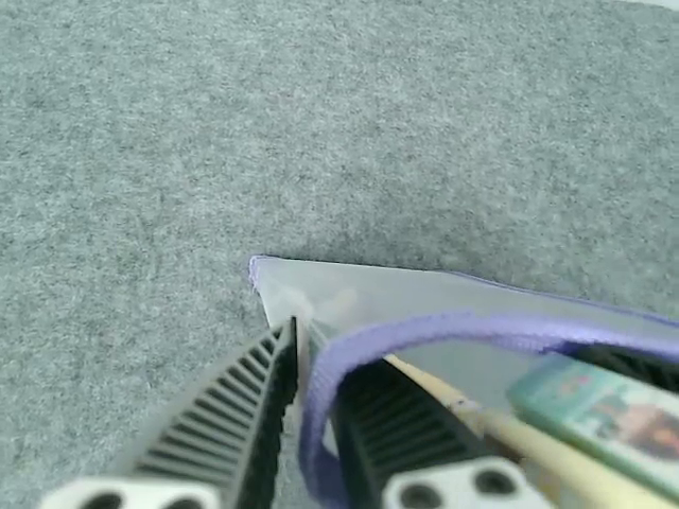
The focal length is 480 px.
Find the depth of pixel [220, 315]. No need to be exact.
Answer: 11in
dist the table at [318, 128] to pixel [27, 118]? No need to be exact.
Answer: 7in
Distance of pixel [234, 454] from the lens? No need to be exact.
Answer: 3in
Now find how far pixel [599, 129] is from pixel [63, 128]. No need to be exact.
Answer: 15in
Please report the distance between the lens and the table at [318, 128]. No need to be exact.
Answer: 13in
